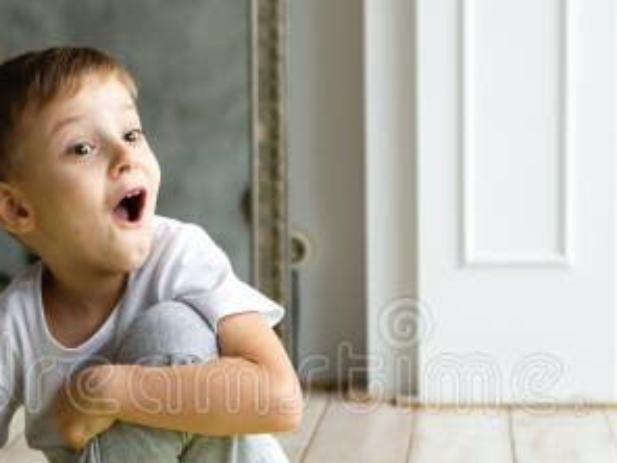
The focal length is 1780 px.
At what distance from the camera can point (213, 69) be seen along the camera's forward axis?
3.14 meters

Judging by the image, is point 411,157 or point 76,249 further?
point 411,157

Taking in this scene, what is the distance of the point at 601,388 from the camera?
3.02m

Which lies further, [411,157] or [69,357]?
[411,157]

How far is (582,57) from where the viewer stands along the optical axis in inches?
119

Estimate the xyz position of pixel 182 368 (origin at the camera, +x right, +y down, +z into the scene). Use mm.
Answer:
(-110, 119, 1543)

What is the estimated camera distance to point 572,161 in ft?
9.92

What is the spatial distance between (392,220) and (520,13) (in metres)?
0.41

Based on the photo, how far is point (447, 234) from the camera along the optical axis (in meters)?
3.05

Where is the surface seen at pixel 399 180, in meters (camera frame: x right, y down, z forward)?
(0.16, -0.09, 3.12)

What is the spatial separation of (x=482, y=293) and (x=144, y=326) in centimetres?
153

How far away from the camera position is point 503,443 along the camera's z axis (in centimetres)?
270

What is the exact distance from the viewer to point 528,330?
3044mm

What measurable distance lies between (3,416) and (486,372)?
149 centimetres

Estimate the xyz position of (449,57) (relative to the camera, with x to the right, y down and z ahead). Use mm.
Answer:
(238, -294, 3044)

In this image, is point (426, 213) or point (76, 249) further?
point (426, 213)

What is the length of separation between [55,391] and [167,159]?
150cm

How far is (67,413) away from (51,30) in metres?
1.66

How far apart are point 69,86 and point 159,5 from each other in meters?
1.55

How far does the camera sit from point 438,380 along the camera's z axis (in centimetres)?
305

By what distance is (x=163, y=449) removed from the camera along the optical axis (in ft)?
5.16
